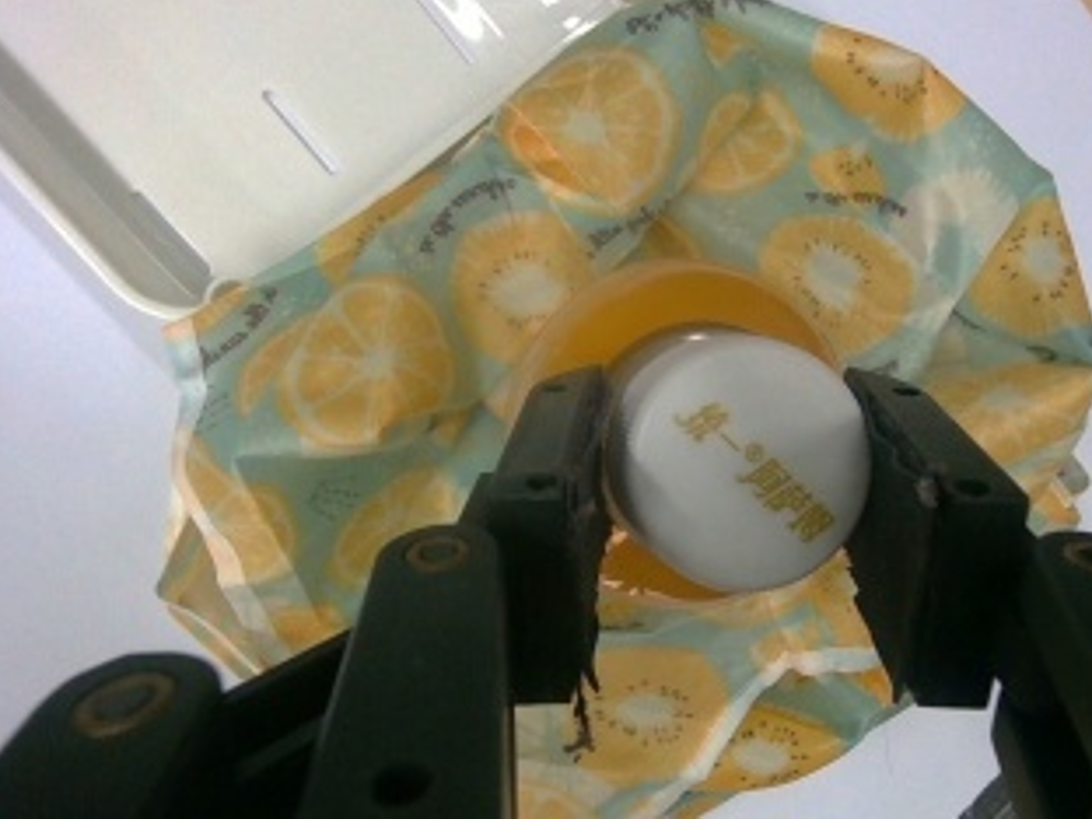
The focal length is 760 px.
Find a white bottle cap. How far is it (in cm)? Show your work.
Pixel: (736, 446)
Edge pixels: (607, 460), (866, 460)
Apparent size = 866 - 607 = 259 px
Physical size ≈ 3.2 cm
Distance from the camera = focal length × physical size / apparent size = 760 × 3.2 / 259 = 9.4 cm
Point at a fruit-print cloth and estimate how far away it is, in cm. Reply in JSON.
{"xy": [733, 134], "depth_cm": 24.7}
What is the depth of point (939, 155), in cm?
21.6
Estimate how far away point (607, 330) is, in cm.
13.3
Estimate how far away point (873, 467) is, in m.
0.093
